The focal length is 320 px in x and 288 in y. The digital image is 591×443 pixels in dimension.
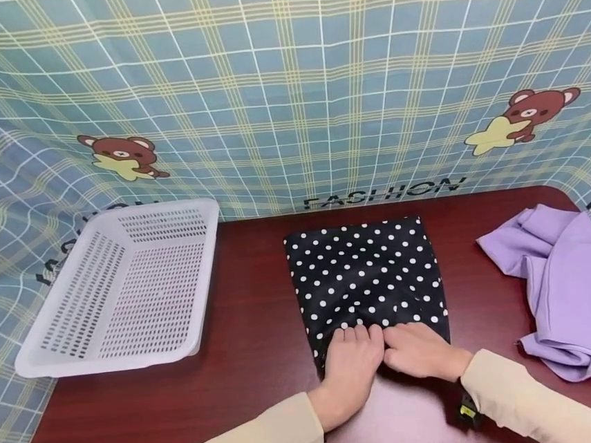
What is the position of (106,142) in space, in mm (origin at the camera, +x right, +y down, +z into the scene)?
(-282, -130, 503)

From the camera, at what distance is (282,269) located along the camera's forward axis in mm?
632

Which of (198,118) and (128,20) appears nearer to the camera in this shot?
(128,20)

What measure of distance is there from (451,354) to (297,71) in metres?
0.437

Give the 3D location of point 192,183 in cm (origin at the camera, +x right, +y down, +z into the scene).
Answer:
(-18.9, -7.8, 61.2)

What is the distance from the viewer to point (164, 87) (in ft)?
1.333

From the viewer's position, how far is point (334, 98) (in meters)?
0.422

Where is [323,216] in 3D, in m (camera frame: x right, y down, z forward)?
(0.065, -0.013, 0.726)

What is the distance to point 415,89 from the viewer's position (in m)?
0.418

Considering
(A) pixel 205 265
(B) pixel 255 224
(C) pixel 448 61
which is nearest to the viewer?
(C) pixel 448 61

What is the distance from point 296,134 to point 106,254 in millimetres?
487

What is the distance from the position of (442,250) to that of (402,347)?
26.4 centimetres

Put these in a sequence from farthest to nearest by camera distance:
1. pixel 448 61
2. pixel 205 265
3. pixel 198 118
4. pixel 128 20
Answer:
pixel 205 265 → pixel 198 118 → pixel 448 61 → pixel 128 20

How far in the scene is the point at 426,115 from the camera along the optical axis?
455 mm

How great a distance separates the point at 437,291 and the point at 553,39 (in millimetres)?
420

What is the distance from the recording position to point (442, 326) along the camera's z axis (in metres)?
0.509

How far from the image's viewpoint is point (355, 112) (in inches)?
17.54

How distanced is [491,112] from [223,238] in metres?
0.564

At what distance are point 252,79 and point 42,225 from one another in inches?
17.83

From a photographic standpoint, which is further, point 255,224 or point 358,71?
point 255,224

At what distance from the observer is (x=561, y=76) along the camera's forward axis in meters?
0.424

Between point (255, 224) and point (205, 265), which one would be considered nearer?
point (205, 265)

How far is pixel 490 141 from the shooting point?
1.742 feet
